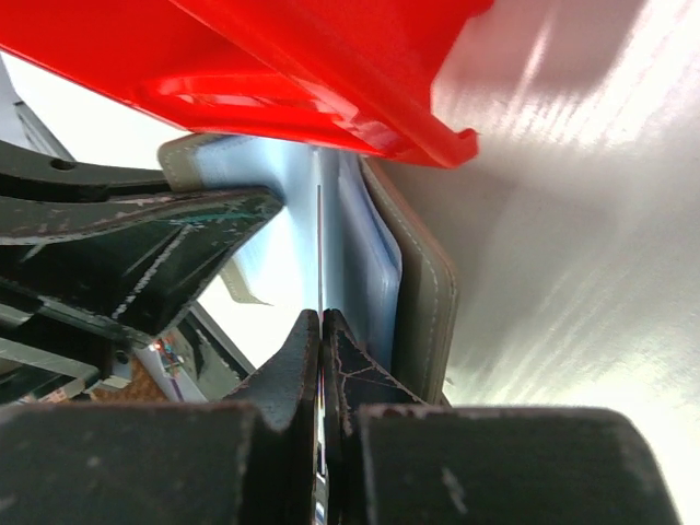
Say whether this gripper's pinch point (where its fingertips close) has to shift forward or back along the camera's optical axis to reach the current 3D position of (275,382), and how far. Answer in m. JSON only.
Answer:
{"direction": "back", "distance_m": 0.062}

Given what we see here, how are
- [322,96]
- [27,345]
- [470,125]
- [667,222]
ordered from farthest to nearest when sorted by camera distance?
[27,345] > [470,125] > [667,222] > [322,96]

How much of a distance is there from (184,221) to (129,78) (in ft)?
0.180

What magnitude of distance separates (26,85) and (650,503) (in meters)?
0.588

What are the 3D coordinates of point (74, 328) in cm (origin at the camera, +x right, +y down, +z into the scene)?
(-11.0, 2.6, 18.2)

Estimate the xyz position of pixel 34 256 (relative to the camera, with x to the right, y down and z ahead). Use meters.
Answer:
(-0.111, -0.002, 0.159)

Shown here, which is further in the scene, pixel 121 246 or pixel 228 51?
pixel 121 246

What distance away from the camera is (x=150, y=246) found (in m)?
0.178

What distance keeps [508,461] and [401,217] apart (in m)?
0.105

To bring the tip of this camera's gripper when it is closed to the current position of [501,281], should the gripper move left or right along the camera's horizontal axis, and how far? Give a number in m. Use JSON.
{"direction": "right", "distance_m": 0.052}

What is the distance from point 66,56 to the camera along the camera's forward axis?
126 mm

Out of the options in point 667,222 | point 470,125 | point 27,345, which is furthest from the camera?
point 27,345

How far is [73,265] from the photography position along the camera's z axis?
16.9cm

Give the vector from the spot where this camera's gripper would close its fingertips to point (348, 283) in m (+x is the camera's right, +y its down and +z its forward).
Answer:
(0.009, -0.010, 0.005)

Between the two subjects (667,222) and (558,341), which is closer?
(667,222)

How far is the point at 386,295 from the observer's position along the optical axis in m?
0.129

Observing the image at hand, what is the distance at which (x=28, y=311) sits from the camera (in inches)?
6.06

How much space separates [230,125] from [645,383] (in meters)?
0.125

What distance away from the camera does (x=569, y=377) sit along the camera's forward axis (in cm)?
13.5

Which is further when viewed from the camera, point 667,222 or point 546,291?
point 546,291

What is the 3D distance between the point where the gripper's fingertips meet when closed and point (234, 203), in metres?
0.058

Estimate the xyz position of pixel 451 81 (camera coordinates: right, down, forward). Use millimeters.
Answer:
(25, -45, 119)

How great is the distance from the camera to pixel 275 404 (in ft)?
0.249

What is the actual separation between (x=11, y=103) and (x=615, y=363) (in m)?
0.678

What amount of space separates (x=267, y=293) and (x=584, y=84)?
0.531 ft

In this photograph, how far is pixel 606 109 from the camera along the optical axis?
9.7 centimetres

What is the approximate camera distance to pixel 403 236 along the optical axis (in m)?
0.132
